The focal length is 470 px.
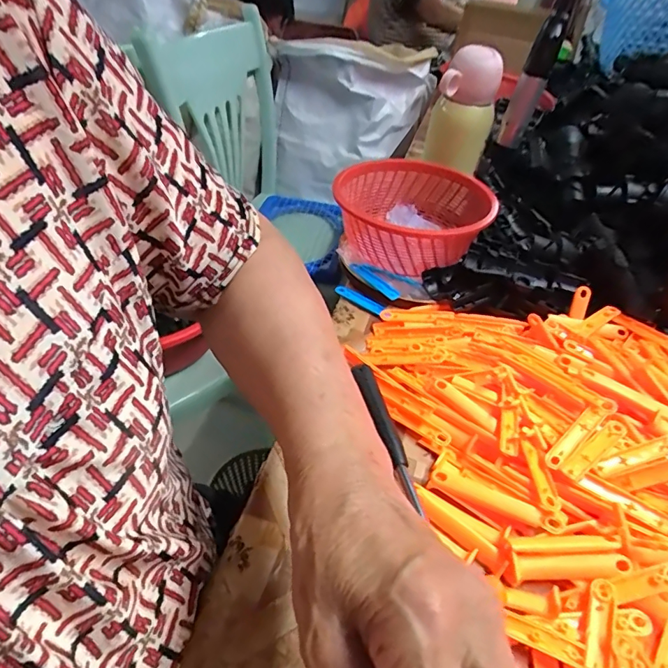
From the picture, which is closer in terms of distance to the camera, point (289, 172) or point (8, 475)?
point (8, 475)

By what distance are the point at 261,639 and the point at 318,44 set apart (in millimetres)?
1134

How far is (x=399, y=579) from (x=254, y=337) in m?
0.174

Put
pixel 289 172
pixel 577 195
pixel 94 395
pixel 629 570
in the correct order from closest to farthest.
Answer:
pixel 94 395
pixel 629 570
pixel 577 195
pixel 289 172

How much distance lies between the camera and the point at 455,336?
0.467 metres

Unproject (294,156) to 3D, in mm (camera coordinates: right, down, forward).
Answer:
(-104, -467, 1249)

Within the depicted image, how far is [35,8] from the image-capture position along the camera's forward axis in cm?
18.7

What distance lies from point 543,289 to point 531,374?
10.7cm

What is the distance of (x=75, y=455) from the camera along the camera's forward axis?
0.192 metres

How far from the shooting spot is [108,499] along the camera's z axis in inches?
8.37

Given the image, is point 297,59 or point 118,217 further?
point 297,59

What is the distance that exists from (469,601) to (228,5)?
142.9cm

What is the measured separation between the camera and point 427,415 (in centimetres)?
38.9

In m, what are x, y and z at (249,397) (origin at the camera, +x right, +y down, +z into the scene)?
(-0.056, 0.043, 0.317)

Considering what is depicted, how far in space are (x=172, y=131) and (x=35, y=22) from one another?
0.084 meters

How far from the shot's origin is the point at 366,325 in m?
0.492

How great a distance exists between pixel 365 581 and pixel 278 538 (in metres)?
0.170

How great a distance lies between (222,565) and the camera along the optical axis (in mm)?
300

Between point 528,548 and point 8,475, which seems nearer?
point 8,475

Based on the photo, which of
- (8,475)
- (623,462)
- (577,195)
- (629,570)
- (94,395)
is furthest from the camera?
(577,195)

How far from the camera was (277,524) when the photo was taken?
1.064 ft

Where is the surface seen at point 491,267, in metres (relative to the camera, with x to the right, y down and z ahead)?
(0.165, -0.070, 0.496)

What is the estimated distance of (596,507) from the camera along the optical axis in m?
0.334
